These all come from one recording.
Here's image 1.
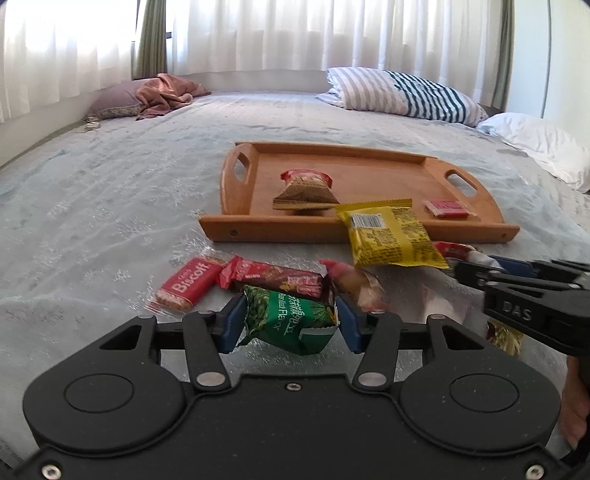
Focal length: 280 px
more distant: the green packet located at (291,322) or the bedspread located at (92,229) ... the bedspread
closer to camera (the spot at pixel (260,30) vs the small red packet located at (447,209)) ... the small red packet located at (447,209)
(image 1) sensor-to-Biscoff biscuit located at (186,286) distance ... 191 mm
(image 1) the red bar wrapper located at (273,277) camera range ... 197 mm
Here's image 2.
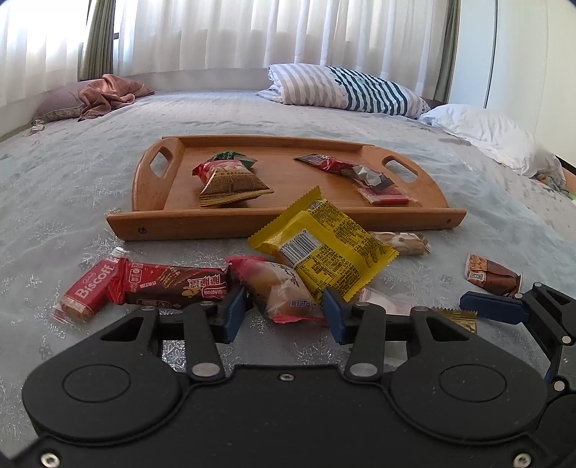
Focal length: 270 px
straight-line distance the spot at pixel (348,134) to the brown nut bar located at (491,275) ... 526 mm
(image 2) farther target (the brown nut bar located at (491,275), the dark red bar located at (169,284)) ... the brown nut bar
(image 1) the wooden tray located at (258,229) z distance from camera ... 245 mm
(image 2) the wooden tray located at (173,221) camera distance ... 200 mm
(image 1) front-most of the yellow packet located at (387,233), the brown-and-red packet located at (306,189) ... the yellow packet
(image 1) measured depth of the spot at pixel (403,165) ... 451 mm
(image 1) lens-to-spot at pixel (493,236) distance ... 268 mm
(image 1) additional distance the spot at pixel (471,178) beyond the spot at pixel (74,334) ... 216 mm
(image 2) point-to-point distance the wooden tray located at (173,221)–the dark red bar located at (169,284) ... 65 mm
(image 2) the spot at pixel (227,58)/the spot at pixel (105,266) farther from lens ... the spot at pixel (227,58)
